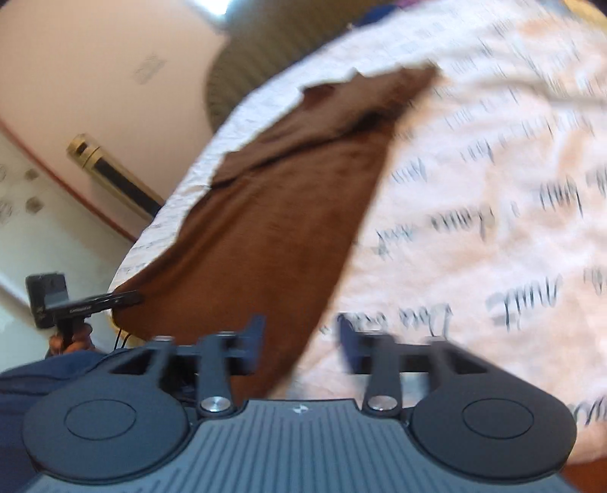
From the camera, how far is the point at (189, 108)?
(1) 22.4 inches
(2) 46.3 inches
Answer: 2
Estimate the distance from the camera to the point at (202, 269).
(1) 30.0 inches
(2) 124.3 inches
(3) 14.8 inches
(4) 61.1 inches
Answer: 3
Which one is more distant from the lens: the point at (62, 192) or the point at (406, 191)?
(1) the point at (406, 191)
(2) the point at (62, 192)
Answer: 2
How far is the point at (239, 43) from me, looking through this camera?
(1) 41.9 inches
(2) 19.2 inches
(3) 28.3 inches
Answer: 1
